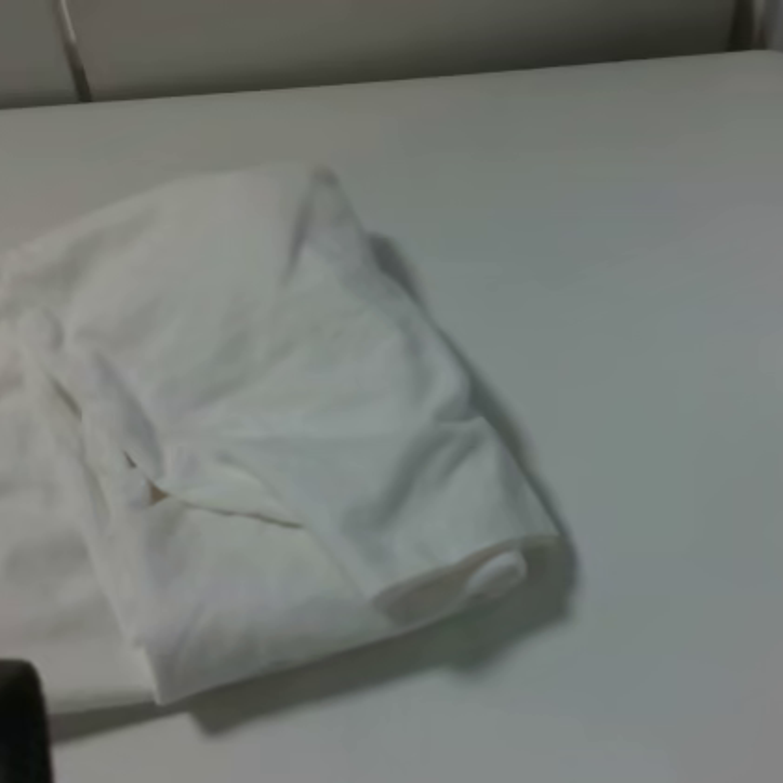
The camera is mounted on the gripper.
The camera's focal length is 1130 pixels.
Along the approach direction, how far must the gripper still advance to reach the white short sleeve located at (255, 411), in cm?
35.9 centimetres ahead.
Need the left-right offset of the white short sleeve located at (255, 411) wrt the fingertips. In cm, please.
Roughly 7.2 centimetres to the left.
